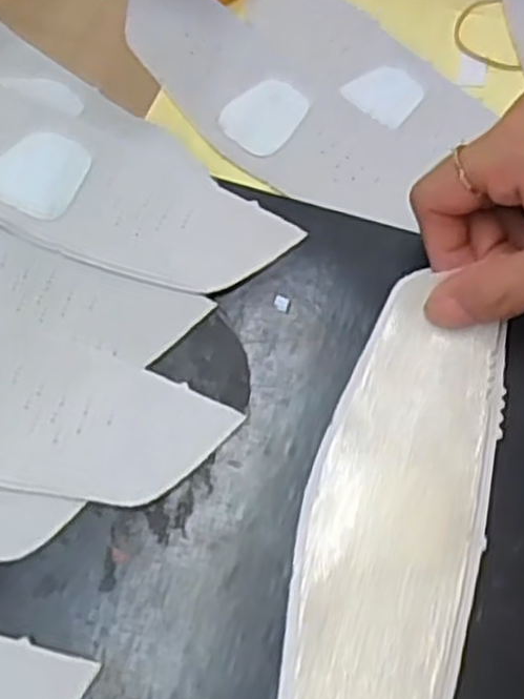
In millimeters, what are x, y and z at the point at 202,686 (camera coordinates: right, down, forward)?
(-17, 99, 264)

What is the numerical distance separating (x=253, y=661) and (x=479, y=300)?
0.436ft

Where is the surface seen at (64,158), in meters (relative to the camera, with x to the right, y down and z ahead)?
(-0.079, -0.077, 0.321)

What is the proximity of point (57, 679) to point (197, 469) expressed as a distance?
0.238 ft

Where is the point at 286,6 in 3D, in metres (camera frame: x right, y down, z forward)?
(0.012, -0.169, 0.378)

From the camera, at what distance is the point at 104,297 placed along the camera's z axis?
30.5 centimetres

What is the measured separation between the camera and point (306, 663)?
0.261 meters

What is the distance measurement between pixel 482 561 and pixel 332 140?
18.3cm

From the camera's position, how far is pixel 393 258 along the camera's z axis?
30.5cm

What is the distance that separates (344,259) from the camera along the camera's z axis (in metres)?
0.306

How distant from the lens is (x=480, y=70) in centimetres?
35.7

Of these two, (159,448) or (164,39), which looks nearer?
(159,448)

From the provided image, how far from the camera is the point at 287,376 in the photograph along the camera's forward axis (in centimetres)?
29.5

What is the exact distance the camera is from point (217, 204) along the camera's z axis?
31.5 centimetres

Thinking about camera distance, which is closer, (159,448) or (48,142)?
(159,448)

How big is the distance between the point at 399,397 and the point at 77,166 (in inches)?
6.08

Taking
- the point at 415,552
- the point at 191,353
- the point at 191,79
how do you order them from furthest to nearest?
the point at 191,79
the point at 191,353
the point at 415,552

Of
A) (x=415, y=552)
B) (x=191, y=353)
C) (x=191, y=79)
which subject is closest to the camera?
(x=415, y=552)

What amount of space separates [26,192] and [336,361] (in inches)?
5.30

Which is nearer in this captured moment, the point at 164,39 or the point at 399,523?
the point at 399,523

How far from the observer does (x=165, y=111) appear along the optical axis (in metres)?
0.369

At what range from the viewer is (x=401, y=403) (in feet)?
0.932

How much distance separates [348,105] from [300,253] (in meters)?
0.089
